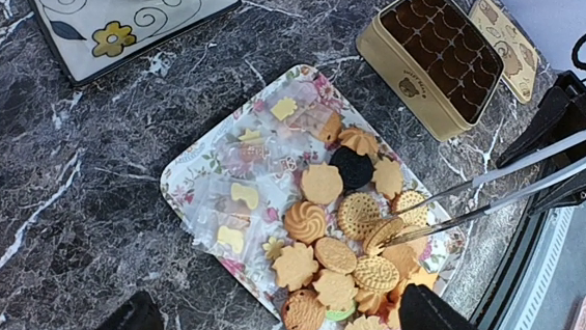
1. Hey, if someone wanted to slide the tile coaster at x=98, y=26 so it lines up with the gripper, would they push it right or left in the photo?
Right
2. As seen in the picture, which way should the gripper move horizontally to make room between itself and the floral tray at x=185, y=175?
Right
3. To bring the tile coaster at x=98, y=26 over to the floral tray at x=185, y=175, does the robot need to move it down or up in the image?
Down
